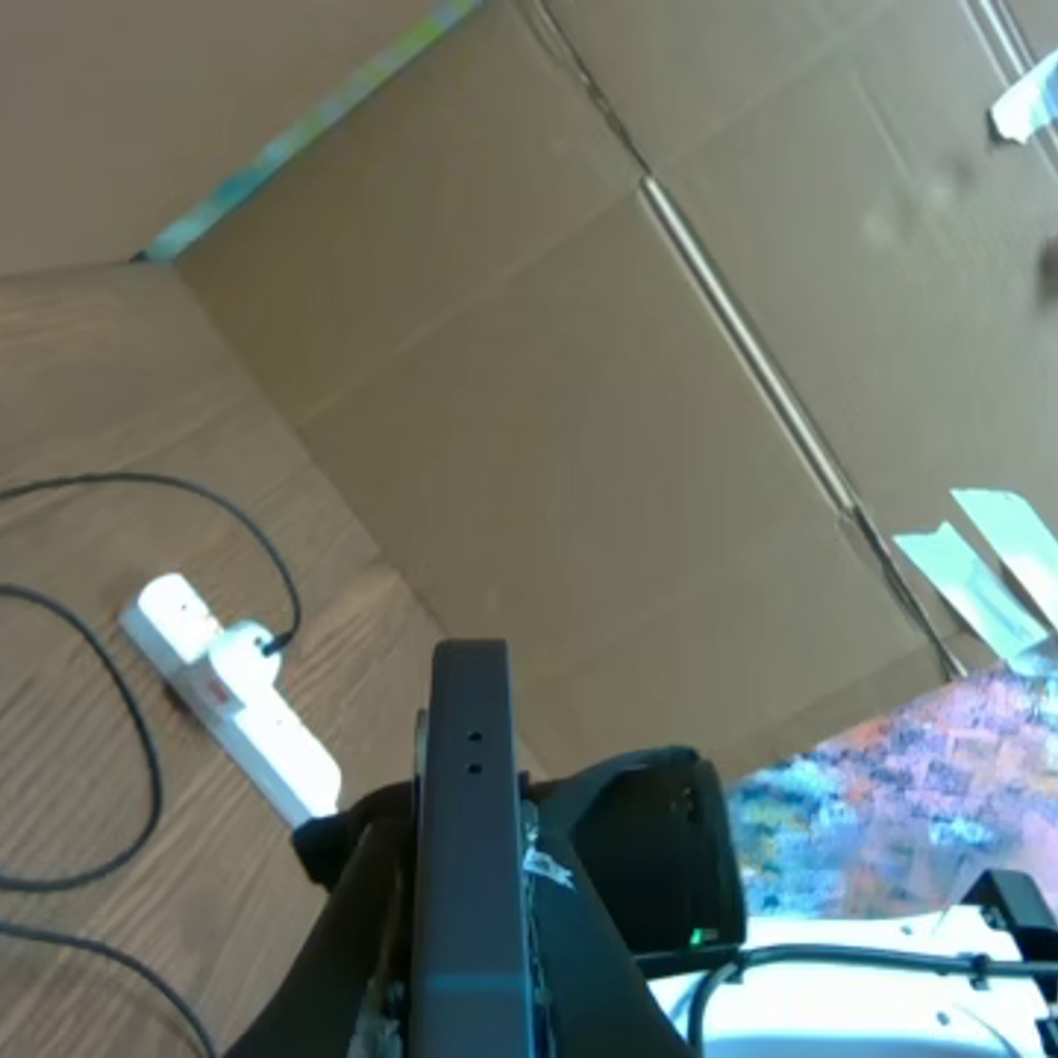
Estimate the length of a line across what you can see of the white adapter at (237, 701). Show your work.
True size: about 6.3 cm
Endpoints: (208, 726), (278, 667)
Size in the image = sqrt((278 - 208)^2 + (726 - 667)^2) = 92 px
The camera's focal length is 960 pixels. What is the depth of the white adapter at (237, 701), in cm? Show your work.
Distance = focal length * true size / size in the image = 960 * 6.3 / 92 = 65.7 cm
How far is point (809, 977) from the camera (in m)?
0.352
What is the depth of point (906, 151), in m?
0.842
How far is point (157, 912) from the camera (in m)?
0.553
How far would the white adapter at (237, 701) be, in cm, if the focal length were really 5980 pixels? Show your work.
Distance = focal length * true size / size in the image = 5980 * 6.3 / 92 = 409.5 cm
